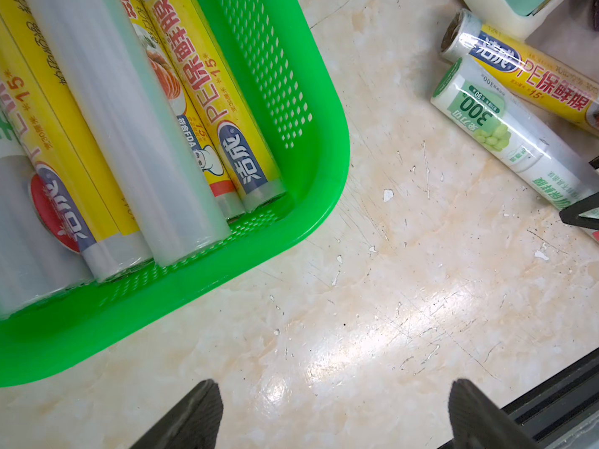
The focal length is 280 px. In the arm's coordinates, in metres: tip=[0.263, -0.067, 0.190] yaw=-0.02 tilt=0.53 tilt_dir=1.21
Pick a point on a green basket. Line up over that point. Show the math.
Green basket: pixel (318, 180)
Going straight down, the gripper lands at: (296, 299)
Offset right in the picture ≈ 0.008 m
Offset up in the picture ≈ 0.089 m
Picture right, in the arm's axes = (cos(yaw), sin(yaw)) = (cos(-0.02), sin(-0.02)) = (1.000, -0.020)
Picture up, in the arm's axes = (-sin(yaw), cos(yaw)) = (0.020, 1.000)
Move = offset right * picture right + offset up * picture up = 0.008 * (1.000, -0.020) + 0.089 * (0.020, 1.000) = (0.010, 0.089) m
Goal = tip + move = (0.263, -0.067) + (0.010, 0.089) = (0.273, 0.022) m
Length of the move = sqrt(0.010^2 + 0.089^2) = 0.090 m
Lined up before the move (within 0.02 m)? 0.090 >= 0.02, so no
